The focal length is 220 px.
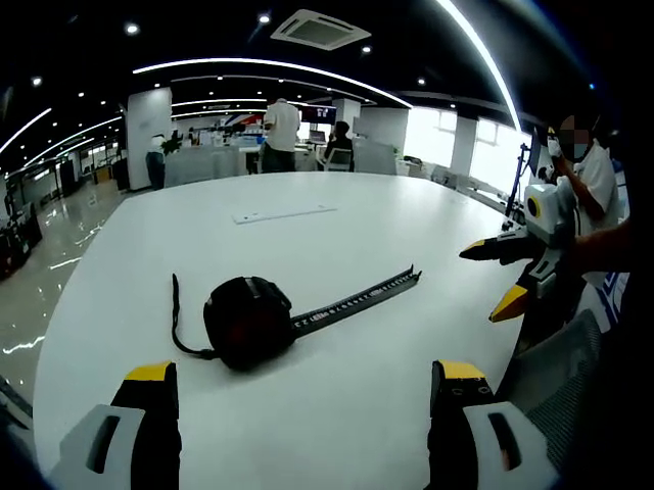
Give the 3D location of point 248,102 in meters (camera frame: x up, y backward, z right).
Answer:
(5.142, -5.463, -2.161)

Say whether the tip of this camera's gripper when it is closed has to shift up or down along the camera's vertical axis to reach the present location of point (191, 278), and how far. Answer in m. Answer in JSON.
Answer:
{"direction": "up", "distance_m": 0.029}

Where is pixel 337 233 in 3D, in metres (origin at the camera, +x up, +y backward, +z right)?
(0.062, -0.499, 0.052)

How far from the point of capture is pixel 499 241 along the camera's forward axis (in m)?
0.23

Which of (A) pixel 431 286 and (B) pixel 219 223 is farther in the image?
(B) pixel 219 223

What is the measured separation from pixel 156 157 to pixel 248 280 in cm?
502.1

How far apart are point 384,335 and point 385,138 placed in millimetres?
7449

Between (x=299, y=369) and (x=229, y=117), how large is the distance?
25.417 ft

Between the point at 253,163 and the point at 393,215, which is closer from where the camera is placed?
the point at 393,215

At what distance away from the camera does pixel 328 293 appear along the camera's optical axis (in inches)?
12.53

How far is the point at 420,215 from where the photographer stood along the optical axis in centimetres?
70.7

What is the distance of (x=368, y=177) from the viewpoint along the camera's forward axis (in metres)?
1.25

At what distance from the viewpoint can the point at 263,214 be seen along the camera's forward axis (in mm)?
558

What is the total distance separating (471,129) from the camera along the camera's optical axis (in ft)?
12.39

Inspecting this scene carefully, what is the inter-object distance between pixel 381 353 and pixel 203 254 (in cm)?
34.6

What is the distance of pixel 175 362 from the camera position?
0.612 feet

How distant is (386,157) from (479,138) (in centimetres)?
476.7

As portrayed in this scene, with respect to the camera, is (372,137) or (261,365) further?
(372,137)

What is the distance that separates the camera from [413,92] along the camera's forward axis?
4.28m

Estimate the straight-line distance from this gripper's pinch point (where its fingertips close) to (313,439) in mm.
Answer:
105

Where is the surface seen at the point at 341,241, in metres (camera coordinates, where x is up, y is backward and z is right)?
(0.040, -0.465, 0.057)

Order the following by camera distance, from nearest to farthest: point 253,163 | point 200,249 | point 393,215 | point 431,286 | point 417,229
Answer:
point 431,286, point 200,249, point 417,229, point 393,215, point 253,163

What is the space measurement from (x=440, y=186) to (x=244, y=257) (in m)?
1.78

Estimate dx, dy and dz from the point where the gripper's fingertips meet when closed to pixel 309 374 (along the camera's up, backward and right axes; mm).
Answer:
(-61, -90, -10)

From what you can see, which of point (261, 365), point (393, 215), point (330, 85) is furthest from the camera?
point (330, 85)

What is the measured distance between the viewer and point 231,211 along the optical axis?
1.867ft

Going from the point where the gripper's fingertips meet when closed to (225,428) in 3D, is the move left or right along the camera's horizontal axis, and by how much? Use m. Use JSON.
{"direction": "left", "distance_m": 0.085}
